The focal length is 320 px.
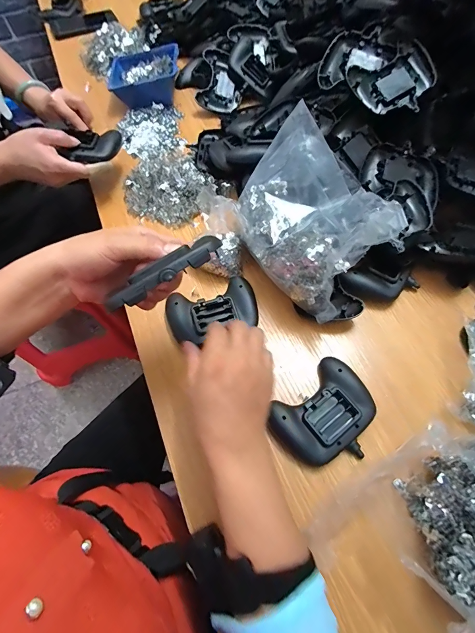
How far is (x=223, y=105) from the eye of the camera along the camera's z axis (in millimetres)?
659

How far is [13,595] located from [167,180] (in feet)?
1.724

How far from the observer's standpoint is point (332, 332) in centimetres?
44.5

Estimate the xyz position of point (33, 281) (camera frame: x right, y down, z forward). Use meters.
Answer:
(-0.178, -0.030, 0.280)

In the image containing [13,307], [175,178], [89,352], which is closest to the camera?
[13,307]

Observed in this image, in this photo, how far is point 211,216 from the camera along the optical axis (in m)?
0.444

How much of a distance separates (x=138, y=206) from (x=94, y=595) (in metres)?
0.498

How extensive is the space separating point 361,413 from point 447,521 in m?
0.119

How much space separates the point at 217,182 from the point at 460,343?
444mm

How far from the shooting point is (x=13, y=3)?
4.053 feet

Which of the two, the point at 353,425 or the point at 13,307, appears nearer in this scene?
the point at 13,307

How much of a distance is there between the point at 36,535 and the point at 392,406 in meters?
0.364

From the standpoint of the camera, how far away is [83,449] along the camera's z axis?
1.858 ft

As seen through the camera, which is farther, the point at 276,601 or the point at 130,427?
the point at 130,427

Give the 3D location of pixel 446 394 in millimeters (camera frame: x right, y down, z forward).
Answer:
(247, 92, 379)

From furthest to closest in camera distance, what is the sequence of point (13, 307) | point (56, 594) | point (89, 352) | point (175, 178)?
point (89, 352)
point (175, 178)
point (13, 307)
point (56, 594)

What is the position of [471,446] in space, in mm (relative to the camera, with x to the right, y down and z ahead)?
(232, 130, 317)

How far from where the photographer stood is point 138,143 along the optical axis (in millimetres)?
607

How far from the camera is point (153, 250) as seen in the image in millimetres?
273

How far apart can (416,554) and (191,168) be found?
597 millimetres

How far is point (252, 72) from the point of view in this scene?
2.126 feet

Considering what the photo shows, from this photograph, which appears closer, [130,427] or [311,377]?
[311,377]

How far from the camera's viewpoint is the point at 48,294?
28.8cm
